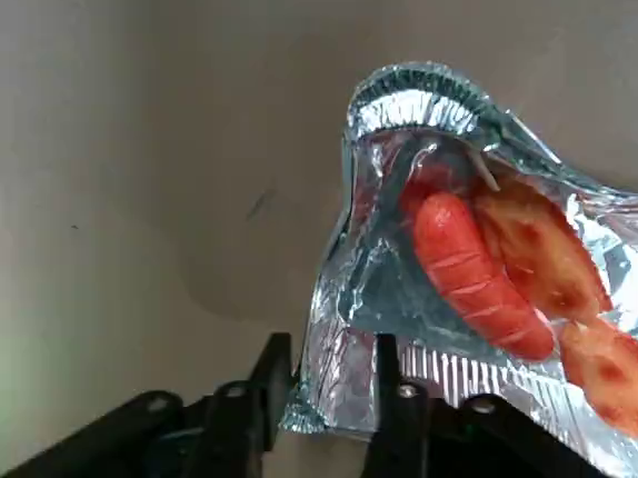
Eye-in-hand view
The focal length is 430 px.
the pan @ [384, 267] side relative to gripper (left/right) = Right
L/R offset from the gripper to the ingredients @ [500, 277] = Right: 2.7 inches
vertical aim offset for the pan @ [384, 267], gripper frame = Up: 1.0 inches
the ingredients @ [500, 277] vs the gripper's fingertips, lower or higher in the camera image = Higher
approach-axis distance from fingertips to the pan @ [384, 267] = 1.2 inches
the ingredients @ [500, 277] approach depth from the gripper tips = 1.1 inches
